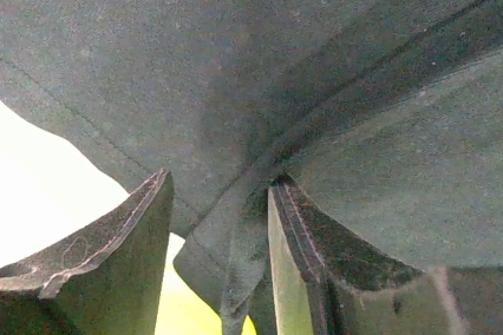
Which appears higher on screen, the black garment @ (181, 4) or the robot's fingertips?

The black garment @ (181, 4)

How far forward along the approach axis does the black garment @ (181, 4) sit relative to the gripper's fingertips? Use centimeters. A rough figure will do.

About 4 cm

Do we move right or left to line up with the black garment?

Left

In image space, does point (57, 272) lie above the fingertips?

No

